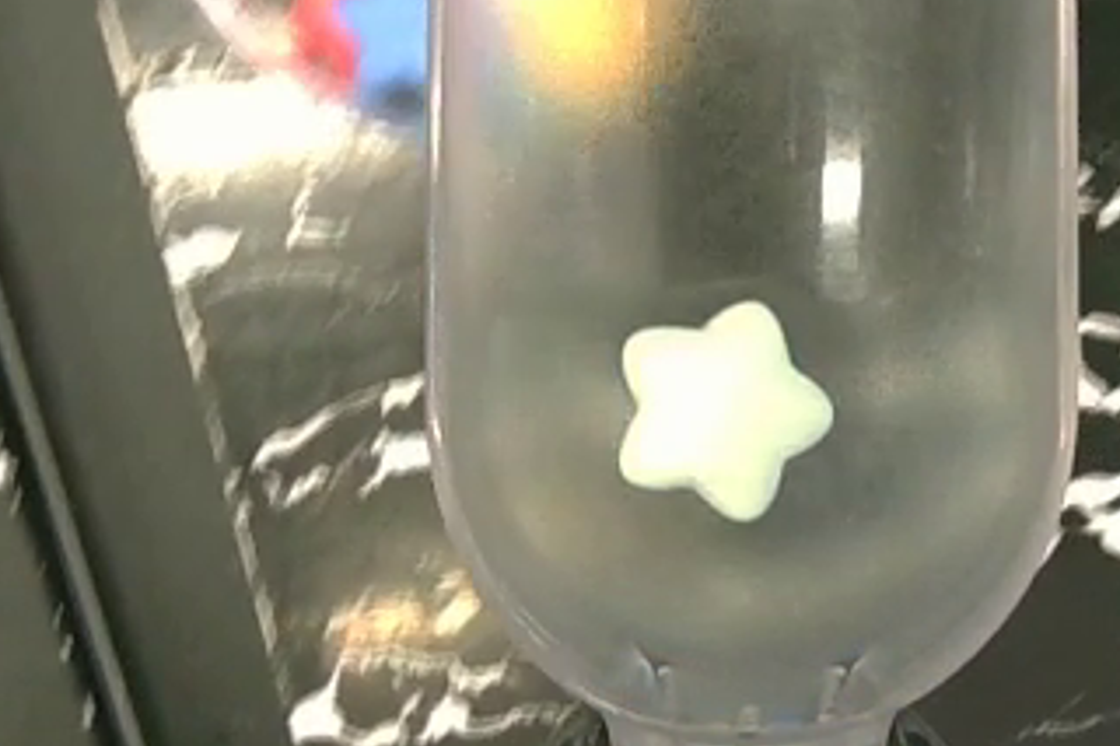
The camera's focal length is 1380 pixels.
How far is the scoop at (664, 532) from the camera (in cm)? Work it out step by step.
Actual size ≈ 5.4 cm
Endpoints: (453, 532), (1051, 532)
Size in the image = 1051 - 453 = 598 px
Depth = focal length · actual size / size in the image = 1380 · 5.4 / 598 = 12.5 cm
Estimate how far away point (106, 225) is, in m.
0.27
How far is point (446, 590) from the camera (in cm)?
30.5
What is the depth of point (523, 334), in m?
0.12
